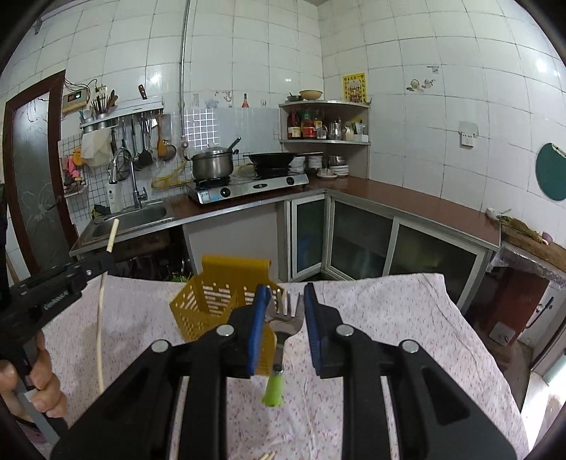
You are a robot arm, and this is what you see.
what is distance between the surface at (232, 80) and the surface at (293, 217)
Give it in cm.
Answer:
The vector from the surface at (232, 80) to the surface at (293, 217) has a length of 114.5 cm.
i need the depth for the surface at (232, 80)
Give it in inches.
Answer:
From where the picture was taken, the surface at (232, 80) is about 51.9 in away.
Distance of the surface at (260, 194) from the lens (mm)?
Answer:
The camera is separated from the surface at (260, 194) by 1217 mm.
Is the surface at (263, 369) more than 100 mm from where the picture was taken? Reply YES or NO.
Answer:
YES
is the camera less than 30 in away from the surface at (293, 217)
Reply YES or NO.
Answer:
NO
